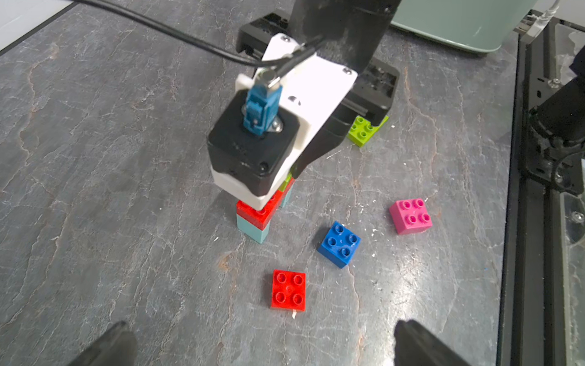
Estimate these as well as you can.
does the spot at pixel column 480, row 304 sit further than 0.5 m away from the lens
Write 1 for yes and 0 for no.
0
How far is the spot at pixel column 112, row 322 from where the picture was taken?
0.246 m from the camera.
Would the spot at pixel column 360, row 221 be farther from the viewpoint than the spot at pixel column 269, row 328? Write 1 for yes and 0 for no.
1
